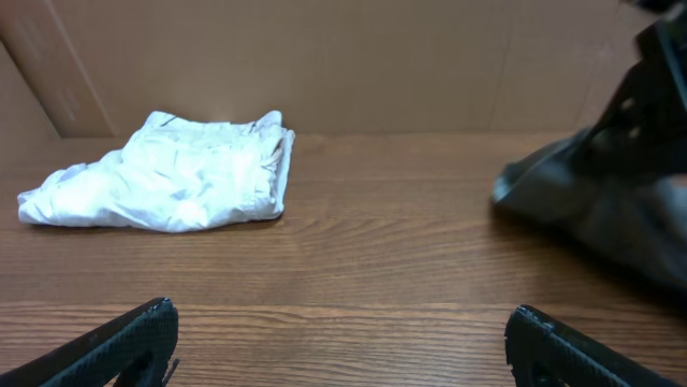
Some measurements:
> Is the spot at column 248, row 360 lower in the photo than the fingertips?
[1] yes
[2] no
1
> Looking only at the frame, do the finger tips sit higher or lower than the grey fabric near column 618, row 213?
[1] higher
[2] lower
2
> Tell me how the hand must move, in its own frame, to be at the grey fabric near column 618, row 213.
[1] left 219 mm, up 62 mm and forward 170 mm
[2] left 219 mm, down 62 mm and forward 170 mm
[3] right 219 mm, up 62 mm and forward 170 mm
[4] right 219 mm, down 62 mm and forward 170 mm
4
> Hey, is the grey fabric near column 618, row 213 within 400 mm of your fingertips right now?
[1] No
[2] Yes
2
